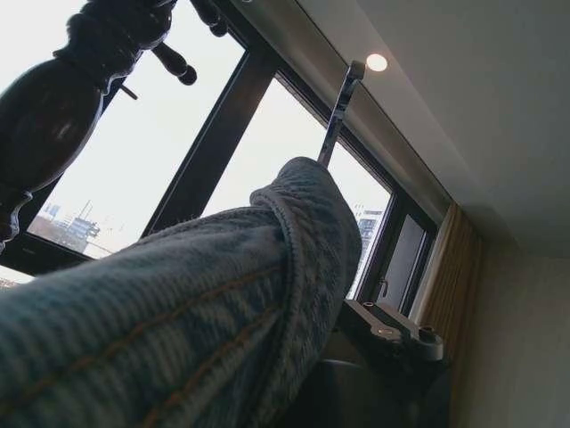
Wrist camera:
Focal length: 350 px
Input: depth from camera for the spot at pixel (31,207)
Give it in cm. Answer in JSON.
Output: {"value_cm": 110.1}
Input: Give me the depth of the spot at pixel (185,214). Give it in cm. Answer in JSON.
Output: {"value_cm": 144.6}
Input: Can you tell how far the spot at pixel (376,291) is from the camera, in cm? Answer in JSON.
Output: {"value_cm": 232.9}
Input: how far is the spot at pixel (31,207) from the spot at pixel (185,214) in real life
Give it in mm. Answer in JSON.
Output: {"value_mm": 531}
